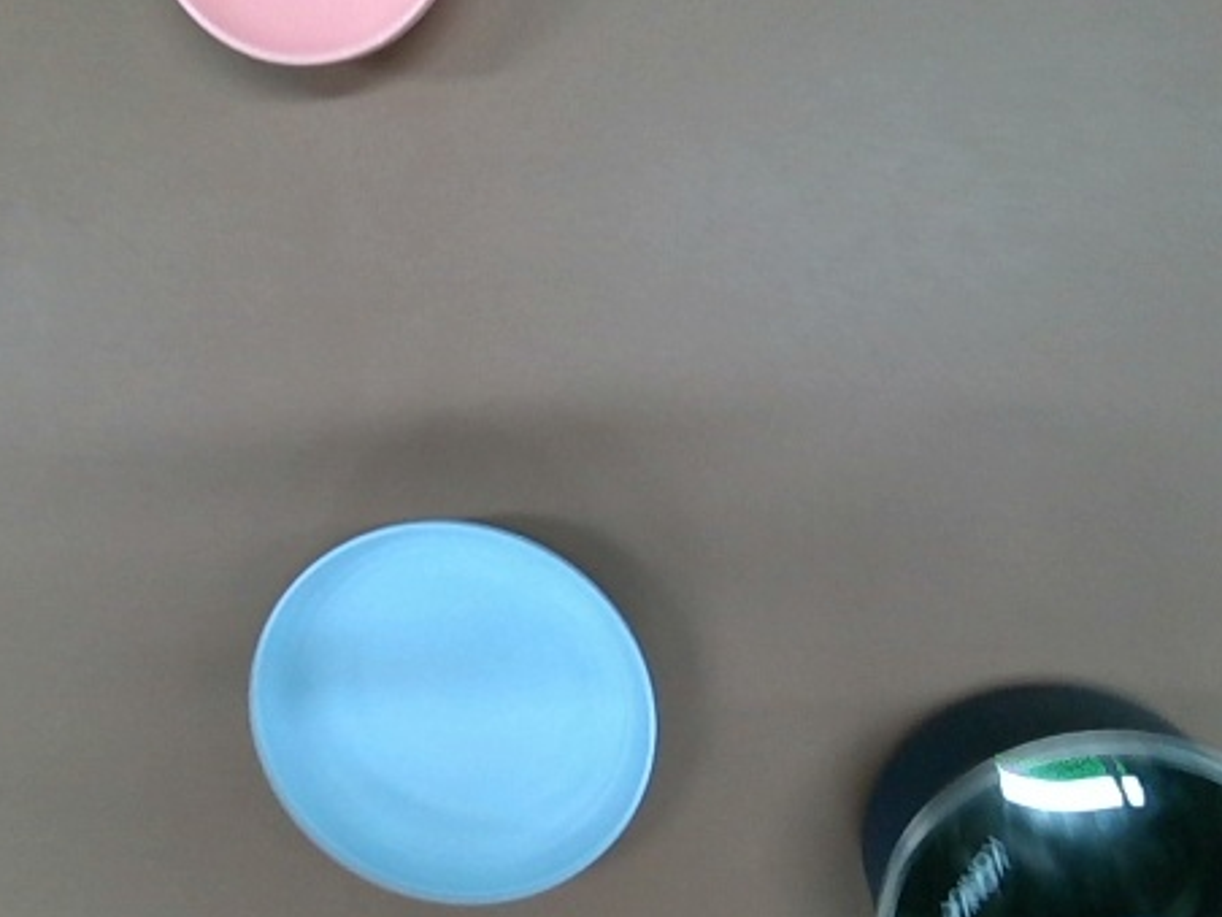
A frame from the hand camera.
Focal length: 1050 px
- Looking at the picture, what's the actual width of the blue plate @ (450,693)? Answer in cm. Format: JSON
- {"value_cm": 19.5}
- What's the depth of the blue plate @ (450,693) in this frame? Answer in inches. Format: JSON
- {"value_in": 20.2}
